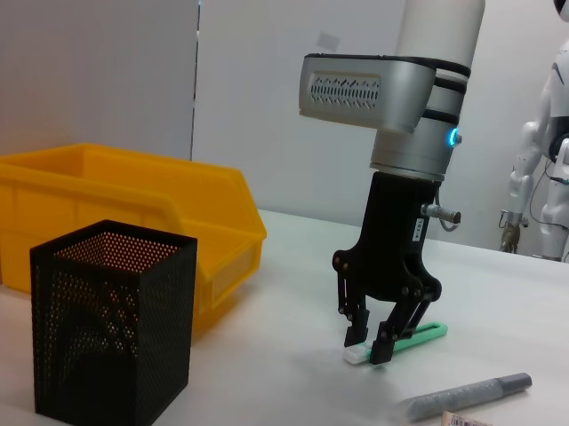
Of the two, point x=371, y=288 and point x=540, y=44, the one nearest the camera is point x=371, y=288.
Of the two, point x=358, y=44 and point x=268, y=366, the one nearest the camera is point x=268, y=366.
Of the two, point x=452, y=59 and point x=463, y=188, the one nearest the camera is point x=452, y=59.
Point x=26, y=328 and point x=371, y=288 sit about 27.6 cm from each other.
